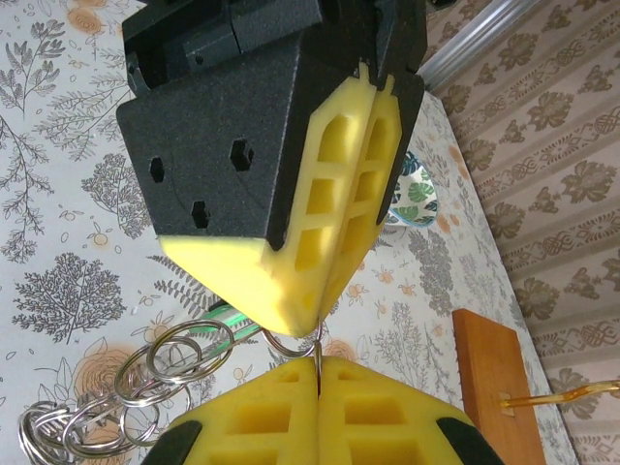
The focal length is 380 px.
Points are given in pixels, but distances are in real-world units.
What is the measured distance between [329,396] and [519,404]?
465 mm

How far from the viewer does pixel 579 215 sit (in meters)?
0.570

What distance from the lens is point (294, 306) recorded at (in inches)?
3.29

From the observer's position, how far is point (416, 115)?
102mm

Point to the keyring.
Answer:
(145, 374)

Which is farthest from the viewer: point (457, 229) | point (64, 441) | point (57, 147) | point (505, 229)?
point (505, 229)

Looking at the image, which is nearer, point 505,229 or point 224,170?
point 224,170

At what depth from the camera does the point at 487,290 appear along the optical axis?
0.569 m

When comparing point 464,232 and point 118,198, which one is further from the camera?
point 464,232

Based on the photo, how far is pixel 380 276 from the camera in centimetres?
43.8

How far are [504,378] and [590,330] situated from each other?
18.2cm

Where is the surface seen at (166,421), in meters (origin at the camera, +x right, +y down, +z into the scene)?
(-0.098, 0.127, 0.250)

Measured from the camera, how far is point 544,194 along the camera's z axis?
0.614 metres

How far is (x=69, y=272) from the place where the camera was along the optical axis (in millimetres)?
254

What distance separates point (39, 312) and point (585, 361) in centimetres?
65.5

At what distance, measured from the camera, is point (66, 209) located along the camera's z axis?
270mm

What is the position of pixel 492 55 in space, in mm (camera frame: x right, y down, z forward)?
(348, -341, 724)

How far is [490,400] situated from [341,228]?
1.454 ft
